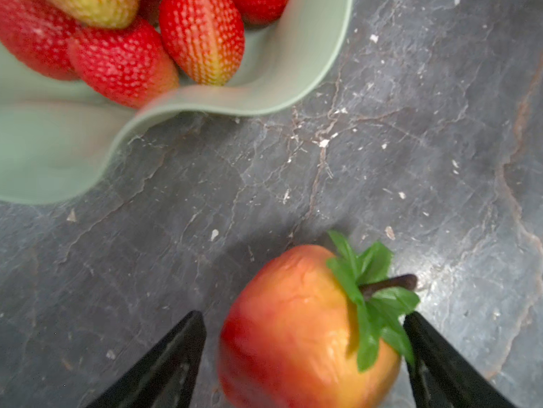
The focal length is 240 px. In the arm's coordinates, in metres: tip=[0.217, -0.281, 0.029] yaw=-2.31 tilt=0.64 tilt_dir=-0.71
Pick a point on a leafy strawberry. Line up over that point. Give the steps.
Leafy strawberry: at (289, 328)
Where the gripper would land: (299, 328)
Error right in the image ≈ -0.002 m
Error up in the image ≈ 0.009 m
Image right, in the arm's axes = (cos(yaw), sin(yaw)) = (cos(-2.31), sin(-2.31)) = (-0.674, -0.739)
Image up, in the arm's axes = (-sin(yaw), cos(yaw)) = (0.739, -0.674)
Move = error right × image right + error up × image up = -0.002 × (-0.674, -0.739) + 0.009 × (0.739, -0.674) = (0.008, -0.005) m
Goal = tip + move = (0.217, -0.281) + (0.008, -0.005) = (0.225, -0.286) m
Length of the move = √(0.008² + (-0.005)²) = 0.009 m
Lined up before the move (within 0.02 m)? 0.009 < 0.02, so yes
